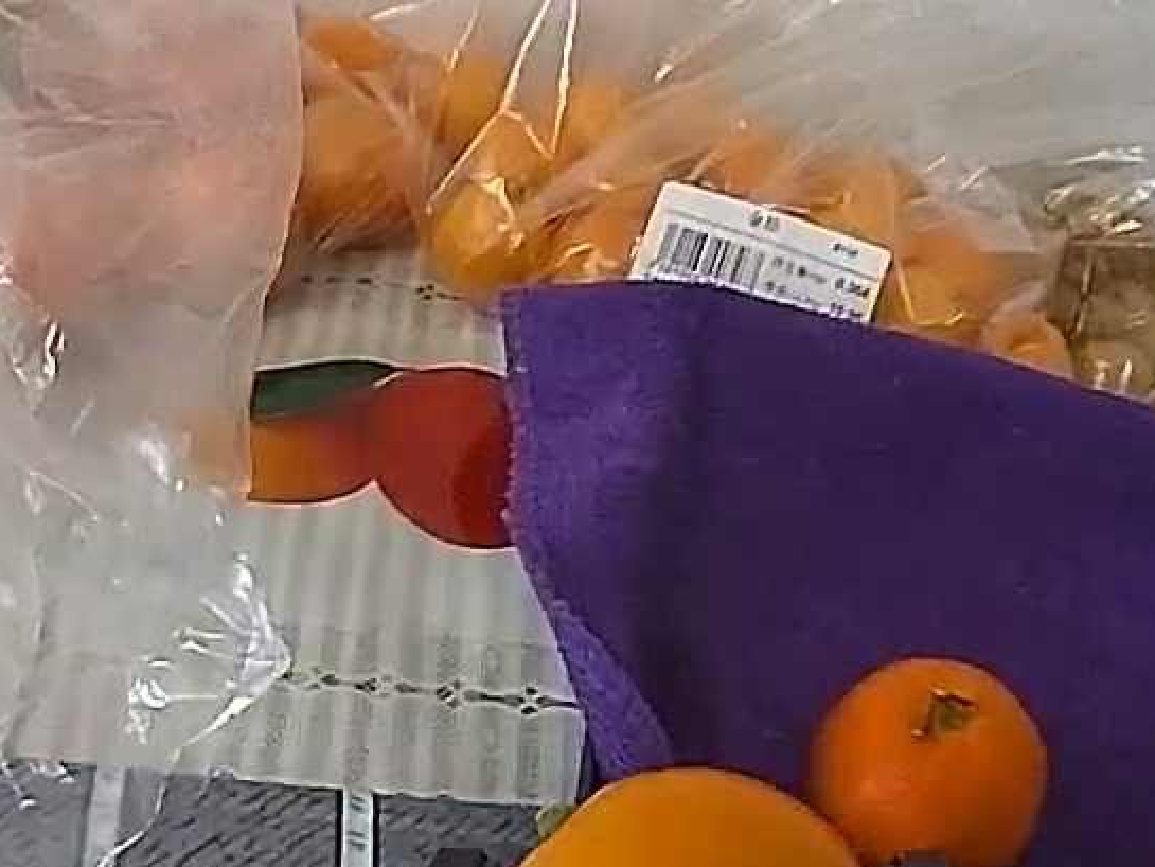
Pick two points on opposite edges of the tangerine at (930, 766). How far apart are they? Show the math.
True size ≈ 4.2 cm
Opposite edges: (811, 741), (1046, 790)
Size in pixels = √((1046 - 811)² + (790 - 741)²) = 240 px
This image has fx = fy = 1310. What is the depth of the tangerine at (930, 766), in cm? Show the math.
Depth = focal length × true size / size in pixels = 1310 × 4.2 / 240 = 22.9 cm
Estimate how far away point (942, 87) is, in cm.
32.4
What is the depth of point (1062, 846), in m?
0.242
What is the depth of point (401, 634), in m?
0.247
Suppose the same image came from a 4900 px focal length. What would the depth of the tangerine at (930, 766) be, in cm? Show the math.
Depth = focal length × true size / size in pixels = 4900 × 4.2 / 240 = 85.8 cm
